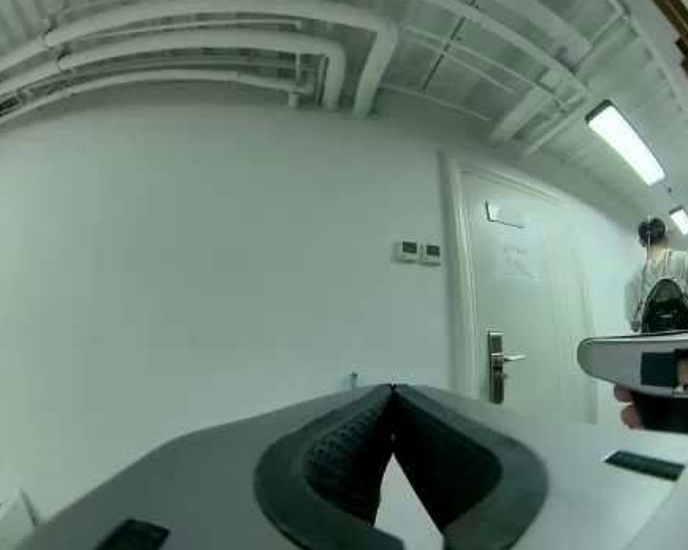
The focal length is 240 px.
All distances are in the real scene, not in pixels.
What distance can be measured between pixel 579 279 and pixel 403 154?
59.05 inches

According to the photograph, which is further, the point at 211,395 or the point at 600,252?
the point at 600,252

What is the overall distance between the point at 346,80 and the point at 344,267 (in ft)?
3.569

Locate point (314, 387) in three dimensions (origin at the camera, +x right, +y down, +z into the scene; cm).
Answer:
(-11.4, 40.3, 82.6)

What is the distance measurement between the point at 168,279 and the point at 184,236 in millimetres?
176

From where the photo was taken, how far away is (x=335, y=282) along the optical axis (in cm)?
93.3

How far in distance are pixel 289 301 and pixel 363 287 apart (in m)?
0.289

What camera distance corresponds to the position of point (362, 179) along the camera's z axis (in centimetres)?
107.5

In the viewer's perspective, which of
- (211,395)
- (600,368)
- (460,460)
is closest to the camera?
(460,460)

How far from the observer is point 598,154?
4.481 feet

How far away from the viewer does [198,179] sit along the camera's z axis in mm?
955

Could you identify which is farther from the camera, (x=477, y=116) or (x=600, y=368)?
(x=477, y=116)

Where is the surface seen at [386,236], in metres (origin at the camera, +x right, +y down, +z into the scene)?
(0.179, -0.166, 1.017)

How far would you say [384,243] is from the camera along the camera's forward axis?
1009 millimetres

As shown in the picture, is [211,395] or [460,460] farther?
[211,395]

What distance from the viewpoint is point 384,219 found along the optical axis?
1.037 metres

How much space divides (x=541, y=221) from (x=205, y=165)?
1.957 metres

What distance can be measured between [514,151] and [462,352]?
156.8 cm

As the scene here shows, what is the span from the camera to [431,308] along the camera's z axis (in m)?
0.966

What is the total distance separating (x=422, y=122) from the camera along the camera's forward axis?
4.139ft

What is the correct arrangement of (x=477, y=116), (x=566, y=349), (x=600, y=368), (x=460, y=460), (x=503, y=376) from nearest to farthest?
(x=460, y=460) < (x=600, y=368) < (x=503, y=376) < (x=566, y=349) < (x=477, y=116)

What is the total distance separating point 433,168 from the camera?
117.0 centimetres

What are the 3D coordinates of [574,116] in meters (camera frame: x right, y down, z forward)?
(1.455, -1.067, 0.935)
